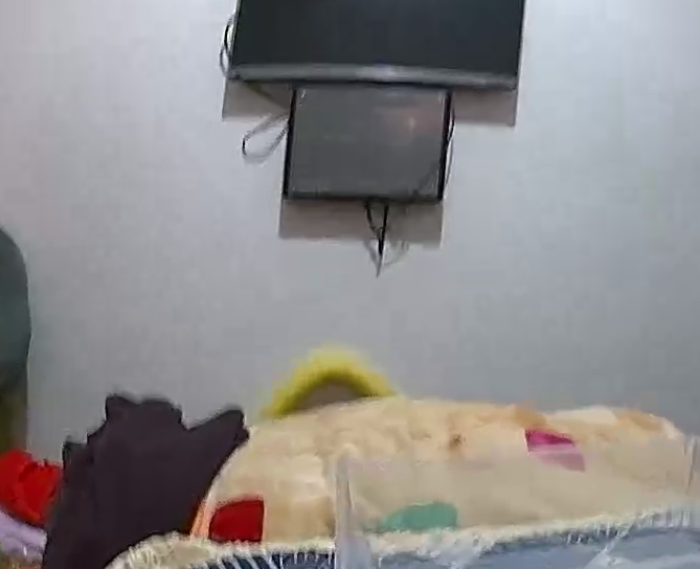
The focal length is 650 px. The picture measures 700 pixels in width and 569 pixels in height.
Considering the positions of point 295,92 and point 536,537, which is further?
point 295,92

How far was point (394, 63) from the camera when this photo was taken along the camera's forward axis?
1556 millimetres

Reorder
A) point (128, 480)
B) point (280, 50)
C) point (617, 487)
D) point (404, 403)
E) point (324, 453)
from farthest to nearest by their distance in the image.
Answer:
point (280, 50), point (404, 403), point (324, 453), point (128, 480), point (617, 487)

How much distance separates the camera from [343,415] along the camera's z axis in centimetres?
92.9

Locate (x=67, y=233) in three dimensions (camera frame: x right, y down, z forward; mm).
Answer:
(-789, -173, 1669)

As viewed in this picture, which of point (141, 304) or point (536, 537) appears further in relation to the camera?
point (141, 304)

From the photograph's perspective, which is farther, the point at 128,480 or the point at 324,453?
the point at 324,453

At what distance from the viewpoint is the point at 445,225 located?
164.3cm

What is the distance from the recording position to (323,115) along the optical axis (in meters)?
1.563

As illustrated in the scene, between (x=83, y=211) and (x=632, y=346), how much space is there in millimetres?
1559

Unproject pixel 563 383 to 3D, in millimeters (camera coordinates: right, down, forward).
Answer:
(576, 262, 1658)

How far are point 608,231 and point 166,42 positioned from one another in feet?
4.285

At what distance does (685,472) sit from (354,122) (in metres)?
1.302

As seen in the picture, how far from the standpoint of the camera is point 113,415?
922 mm

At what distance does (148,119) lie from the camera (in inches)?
64.76

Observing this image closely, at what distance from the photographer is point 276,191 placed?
5.411ft

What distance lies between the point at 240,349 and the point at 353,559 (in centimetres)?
141.3

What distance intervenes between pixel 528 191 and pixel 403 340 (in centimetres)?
50.5

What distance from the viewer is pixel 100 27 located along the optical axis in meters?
1.633

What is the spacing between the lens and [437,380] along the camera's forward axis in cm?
167.0

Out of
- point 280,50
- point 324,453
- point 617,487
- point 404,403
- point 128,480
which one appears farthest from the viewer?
point 280,50

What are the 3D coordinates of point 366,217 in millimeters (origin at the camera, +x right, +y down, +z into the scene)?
(39, -172, 1648)

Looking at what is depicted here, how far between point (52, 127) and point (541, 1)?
1.355 metres
